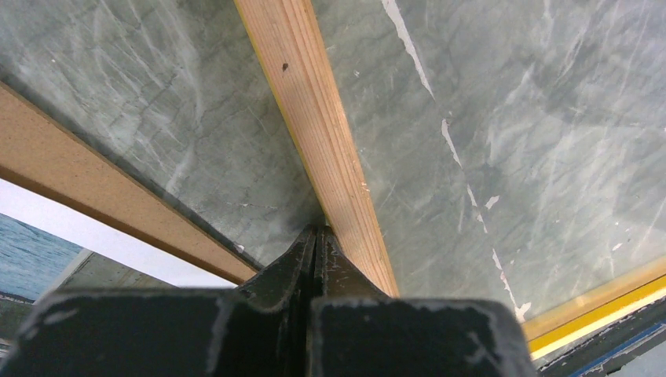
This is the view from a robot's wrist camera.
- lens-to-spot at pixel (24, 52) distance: 90 millimetres.
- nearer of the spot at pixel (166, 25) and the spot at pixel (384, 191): The spot at pixel (166, 25).
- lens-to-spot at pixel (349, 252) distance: 136 millimetres.
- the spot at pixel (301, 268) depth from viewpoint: 93 millimetres.
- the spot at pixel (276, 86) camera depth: 101 millimetres.
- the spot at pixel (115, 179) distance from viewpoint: 111 millimetres.
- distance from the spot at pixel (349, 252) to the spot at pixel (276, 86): 70 millimetres.
